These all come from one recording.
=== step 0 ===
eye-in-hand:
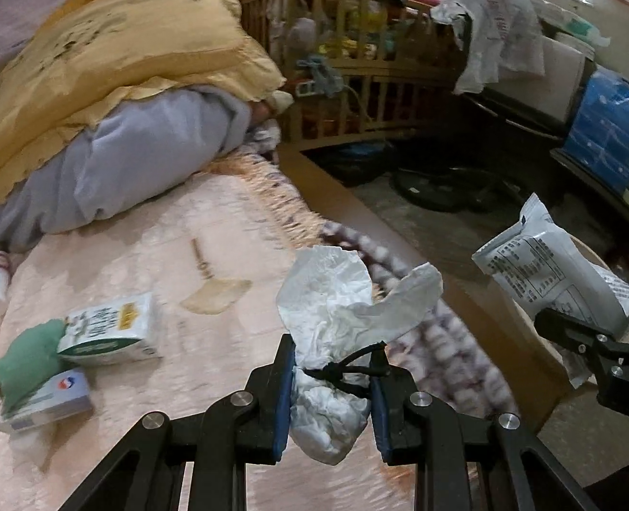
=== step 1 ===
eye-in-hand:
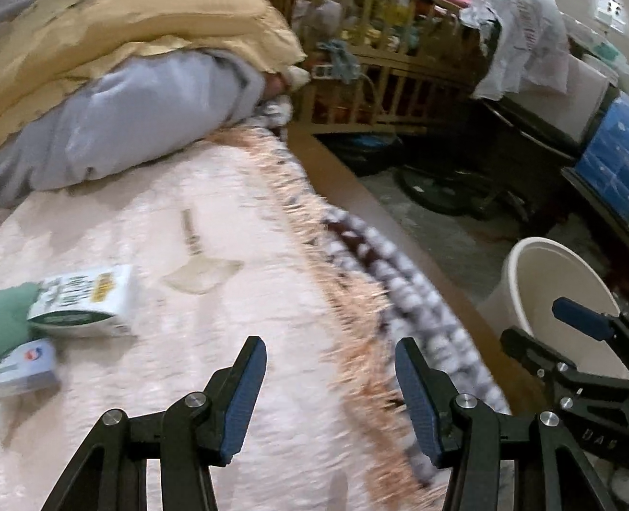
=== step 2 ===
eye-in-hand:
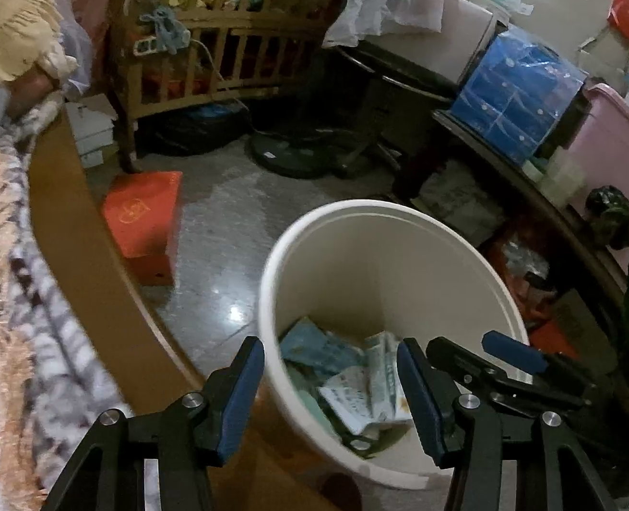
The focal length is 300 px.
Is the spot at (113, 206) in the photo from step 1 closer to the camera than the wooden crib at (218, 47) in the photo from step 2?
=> yep
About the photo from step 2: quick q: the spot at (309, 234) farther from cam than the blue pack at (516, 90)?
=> nope
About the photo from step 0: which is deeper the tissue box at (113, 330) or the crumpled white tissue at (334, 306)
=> tissue box
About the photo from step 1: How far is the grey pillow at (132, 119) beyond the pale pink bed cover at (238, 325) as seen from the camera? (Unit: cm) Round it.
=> 5
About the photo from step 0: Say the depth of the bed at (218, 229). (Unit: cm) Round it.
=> 32
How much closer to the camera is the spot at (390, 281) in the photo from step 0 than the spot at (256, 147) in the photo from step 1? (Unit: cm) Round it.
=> 9
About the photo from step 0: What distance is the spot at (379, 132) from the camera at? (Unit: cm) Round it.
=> 114
